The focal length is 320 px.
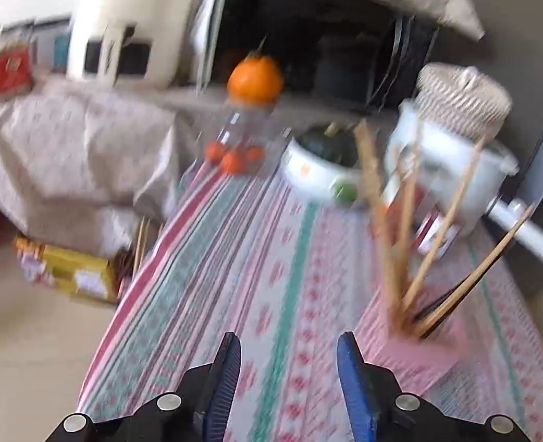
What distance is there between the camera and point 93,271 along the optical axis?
1.877 ft

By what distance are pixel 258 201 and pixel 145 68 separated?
348 millimetres

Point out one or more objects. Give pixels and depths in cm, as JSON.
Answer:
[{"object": "pink holder", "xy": [417, 345], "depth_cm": 20.2}, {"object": "striped table", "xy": [239, 288], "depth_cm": 34.8}]

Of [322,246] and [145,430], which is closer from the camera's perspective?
[145,430]

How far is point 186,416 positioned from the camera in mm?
70

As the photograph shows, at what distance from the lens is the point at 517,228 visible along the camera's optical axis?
0.217 metres

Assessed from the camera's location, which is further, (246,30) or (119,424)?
(246,30)

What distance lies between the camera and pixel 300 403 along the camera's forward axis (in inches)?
9.78

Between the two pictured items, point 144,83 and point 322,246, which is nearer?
point 322,246

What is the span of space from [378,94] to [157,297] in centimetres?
58.8

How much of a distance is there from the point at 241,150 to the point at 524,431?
1.919ft

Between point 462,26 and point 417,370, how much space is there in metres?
0.680

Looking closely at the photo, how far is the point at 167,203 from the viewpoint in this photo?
25.81 inches

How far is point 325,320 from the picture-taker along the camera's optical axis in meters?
0.332

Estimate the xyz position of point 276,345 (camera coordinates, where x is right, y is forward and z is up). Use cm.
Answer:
(0.4, 29.6, -12.0)

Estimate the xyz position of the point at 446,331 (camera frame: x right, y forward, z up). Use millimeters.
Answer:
(151, 235, -92)

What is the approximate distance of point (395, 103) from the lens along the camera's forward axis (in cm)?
65.2

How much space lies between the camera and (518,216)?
1.444 ft
